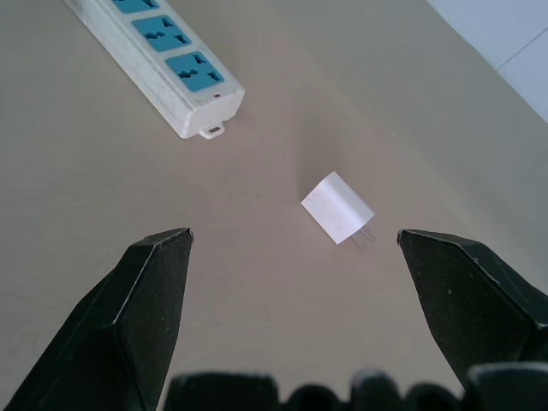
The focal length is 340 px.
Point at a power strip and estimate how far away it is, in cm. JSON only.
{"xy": [189, 86], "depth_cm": 23.6}
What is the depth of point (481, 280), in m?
0.067
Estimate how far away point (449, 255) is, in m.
0.078
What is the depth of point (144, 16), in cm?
24.4
